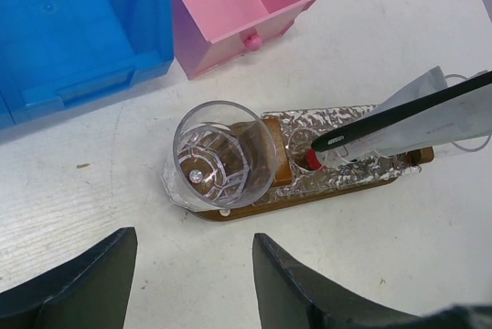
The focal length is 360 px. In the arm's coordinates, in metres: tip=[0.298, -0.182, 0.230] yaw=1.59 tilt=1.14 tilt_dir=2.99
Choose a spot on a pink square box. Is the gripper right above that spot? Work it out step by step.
Pink square box: at (228, 14)
Going straight down, the gripper lands at: (127, 260)
Offset right in the picture ≈ 0.100 m
Offset up in the picture ≈ 0.290 m
Picture right, in the arm's axes = (cos(yaw), sin(yaw)) = (cos(1.59), sin(1.59)) = (-0.019, 1.000)
Picture up, in the arm's axes = (-sin(yaw), cos(yaw)) = (-1.000, -0.019)
Move = offset right × picture right + offset up × picture up = 0.100 × (-0.019, 1.000) + 0.290 × (-1.000, -0.019) = (-0.292, 0.094) m
Goal = tip + move = (0.298, -0.182) + (-0.292, 0.094) = (0.006, -0.088) m
Distance to move = √((-0.292)² + 0.094²) = 0.307 m
Lined up (within 0.02 m)? 0.307 ≥ 0.02, so no
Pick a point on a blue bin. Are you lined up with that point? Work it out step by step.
Blue bin: at (43, 44)
Going straight down, the gripper lands at: (127, 260)
Offset right in the picture ≈ -0.095 m
Offset up in the picture ≈ 0.207 m
Picture right, in the arm's axes = (cos(yaw), sin(yaw)) = (cos(1.59), sin(1.59)) = (-0.019, 1.000)
Picture up, in the arm's axes = (-sin(yaw), cos(yaw)) = (-1.000, -0.019)
Move = offset right × picture right + offset up × picture up = -0.095 × (-0.019, 1.000) + 0.207 × (-1.000, -0.019) = (-0.205, -0.099) m
Goal = tip + move = (0.298, -0.182) + (-0.205, -0.099) = (0.093, -0.281) m
Distance to move = √((-0.205)² + (-0.099)²) = 0.228 m
Lined up (within 0.02 m)? 0.228 ≥ 0.02, so no
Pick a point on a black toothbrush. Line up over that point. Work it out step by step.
Black toothbrush: at (358, 129)
Going straight down, the gripper lands at: (127, 260)
Offset right in the picture ≈ 0.140 m
Offset up in the picture ≈ 0.090 m
Picture right, in the arm's axes = (cos(yaw), sin(yaw)) = (cos(1.59), sin(1.59)) = (-0.019, 1.000)
Picture up, in the arm's axes = (-sin(yaw), cos(yaw)) = (-1.000, -0.019)
Move = offset right × picture right + offset up × picture up = 0.140 × (-0.019, 1.000) + 0.090 × (-1.000, -0.019) = (-0.093, 0.138) m
Goal = tip + move = (0.298, -0.182) + (-0.093, 0.138) = (0.205, -0.044) m
Distance to move = √((-0.093)² + 0.138²) = 0.166 m
Lined up already (within 0.02 m)? 0.166 ≥ 0.02, so no
